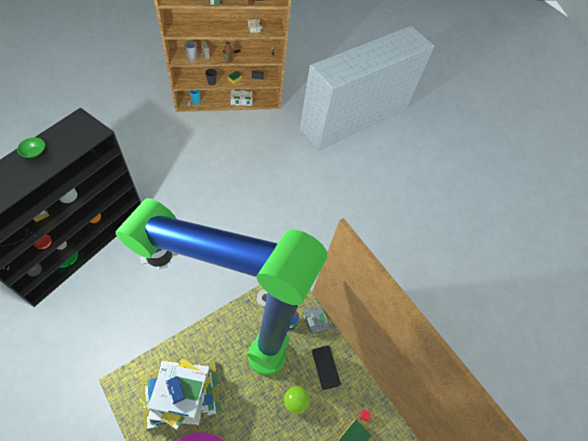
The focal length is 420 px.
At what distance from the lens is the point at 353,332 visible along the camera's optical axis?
2.062 metres

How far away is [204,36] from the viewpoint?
8.543 feet

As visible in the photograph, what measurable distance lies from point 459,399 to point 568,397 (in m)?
1.293

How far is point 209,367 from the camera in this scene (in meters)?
1.392

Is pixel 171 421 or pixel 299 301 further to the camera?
pixel 171 421

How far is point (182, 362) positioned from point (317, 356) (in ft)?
1.538

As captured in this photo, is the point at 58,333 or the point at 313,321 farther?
the point at 58,333

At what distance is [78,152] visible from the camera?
1.931m

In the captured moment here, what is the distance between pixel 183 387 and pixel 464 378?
3.007ft

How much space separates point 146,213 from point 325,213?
1862 mm

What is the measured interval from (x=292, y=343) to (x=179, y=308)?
1.043 meters

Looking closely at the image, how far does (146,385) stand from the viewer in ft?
4.565

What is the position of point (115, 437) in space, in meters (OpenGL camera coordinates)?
(-0.853, -1.037, -2.013)

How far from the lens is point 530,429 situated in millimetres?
2223

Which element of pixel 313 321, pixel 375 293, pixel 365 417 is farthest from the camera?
pixel 375 293

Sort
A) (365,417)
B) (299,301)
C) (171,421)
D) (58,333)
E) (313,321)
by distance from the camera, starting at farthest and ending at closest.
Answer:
1. (58,333)
2. (313,321)
3. (365,417)
4. (171,421)
5. (299,301)

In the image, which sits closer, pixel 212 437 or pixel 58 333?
pixel 212 437

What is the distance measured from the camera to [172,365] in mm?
1336

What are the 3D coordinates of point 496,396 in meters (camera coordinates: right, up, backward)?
(1.100, -0.955, -2.292)

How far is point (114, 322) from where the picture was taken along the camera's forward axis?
7.494 feet

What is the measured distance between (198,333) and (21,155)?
118.2 centimetres

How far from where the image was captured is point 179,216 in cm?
265.7

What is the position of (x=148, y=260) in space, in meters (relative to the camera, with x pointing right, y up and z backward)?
(-0.396, -0.109, -1.147)
